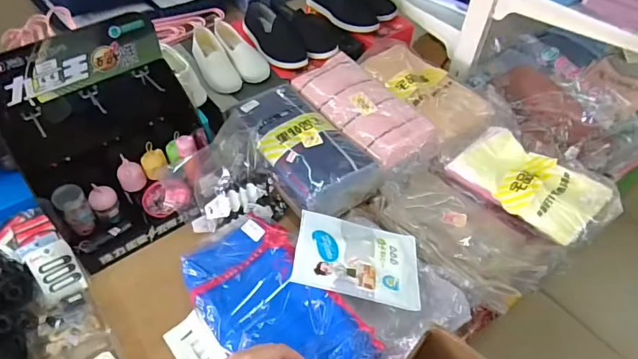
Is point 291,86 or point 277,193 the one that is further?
point 291,86

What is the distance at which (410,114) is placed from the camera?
3.320 ft

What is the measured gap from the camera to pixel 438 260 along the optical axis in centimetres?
82.6

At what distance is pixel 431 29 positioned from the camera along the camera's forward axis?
1331mm

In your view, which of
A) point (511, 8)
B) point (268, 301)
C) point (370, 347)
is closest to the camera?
point (370, 347)

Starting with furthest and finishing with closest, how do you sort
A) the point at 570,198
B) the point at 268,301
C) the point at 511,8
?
the point at 511,8 → the point at 570,198 → the point at 268,301

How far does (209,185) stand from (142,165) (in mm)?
160

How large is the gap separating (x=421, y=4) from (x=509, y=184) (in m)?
0.697

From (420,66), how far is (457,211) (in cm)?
46.7

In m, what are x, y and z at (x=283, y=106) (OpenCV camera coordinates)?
(-0.083, -0.168, 0.996)

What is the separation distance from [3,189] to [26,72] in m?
0.300

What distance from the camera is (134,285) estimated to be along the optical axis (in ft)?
2.782

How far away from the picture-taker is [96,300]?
2.599ft

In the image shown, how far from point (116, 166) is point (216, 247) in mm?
283

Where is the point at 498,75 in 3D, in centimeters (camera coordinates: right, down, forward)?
(49.2, -28.6, 122.5)

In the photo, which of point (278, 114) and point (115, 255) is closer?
point (115, 255)

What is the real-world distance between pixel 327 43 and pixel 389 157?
489 millimetres

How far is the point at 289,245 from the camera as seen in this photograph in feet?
2.614

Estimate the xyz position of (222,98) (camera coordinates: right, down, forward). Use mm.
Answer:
(-236, -197, 1045)

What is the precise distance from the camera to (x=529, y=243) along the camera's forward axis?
92.0 cm

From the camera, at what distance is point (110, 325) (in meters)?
0.774

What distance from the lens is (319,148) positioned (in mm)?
911

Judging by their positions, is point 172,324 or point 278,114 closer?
point 172,324
